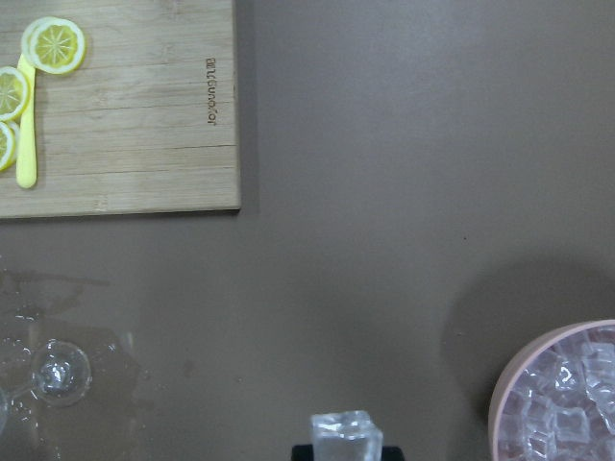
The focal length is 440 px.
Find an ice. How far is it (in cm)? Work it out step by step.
Pixel: (347, 436)
Endpoints: (311, 435), (381, 435)
Size in the image = 381 - 311 = 70 px
Physical size ~ 2.4 cm
Depth = focal length * physical size / size in the image = 440 * 2.4 / 70 = 15.1 cm
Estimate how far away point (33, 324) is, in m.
0.478
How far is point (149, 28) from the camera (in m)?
0.464
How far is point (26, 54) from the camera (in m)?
0.465
